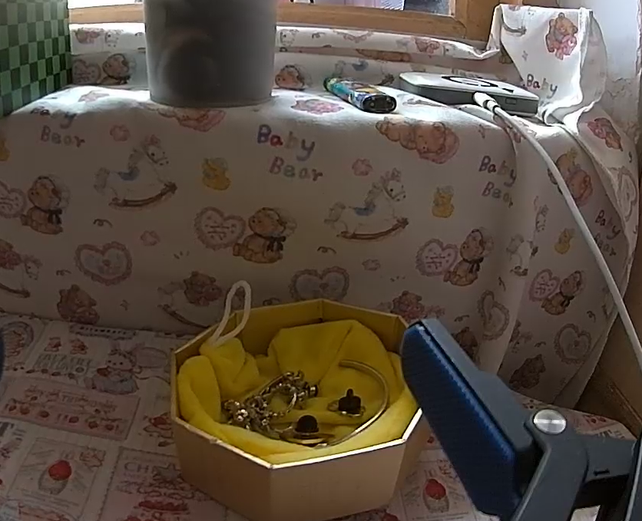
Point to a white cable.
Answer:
(475, 90)

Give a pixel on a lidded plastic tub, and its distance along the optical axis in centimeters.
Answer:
(207, 17), 22.3 centimeters

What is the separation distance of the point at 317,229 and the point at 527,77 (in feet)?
0.706

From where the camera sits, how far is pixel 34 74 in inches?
9.28

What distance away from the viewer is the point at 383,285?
11.58 inches

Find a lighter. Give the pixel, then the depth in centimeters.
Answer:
[356,93], 26.7 centimeters

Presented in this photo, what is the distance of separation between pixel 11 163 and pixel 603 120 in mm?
382

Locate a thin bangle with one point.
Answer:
(369, 395)

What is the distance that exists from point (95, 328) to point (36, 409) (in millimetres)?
79

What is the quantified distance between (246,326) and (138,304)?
0.075 metres

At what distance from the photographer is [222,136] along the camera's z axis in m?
0.234

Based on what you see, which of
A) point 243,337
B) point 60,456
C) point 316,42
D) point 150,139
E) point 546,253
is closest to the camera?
point 60,456

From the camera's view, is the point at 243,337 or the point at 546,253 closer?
the point at 243,337

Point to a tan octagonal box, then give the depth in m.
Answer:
(296,472), 0.157 m

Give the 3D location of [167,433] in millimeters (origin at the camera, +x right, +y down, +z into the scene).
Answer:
(-72, 89, 218)

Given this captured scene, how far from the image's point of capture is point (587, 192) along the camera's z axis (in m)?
0.277

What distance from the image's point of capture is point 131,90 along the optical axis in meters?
0.278

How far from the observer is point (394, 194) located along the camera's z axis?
0.258 meters

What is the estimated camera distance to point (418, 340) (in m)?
0.110

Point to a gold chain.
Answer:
(269, 399)

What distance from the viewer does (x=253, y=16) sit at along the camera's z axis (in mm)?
232

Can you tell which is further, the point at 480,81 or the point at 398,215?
the point at 480,81

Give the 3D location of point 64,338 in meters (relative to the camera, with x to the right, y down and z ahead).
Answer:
(-0.157, 0.054, 0.261)
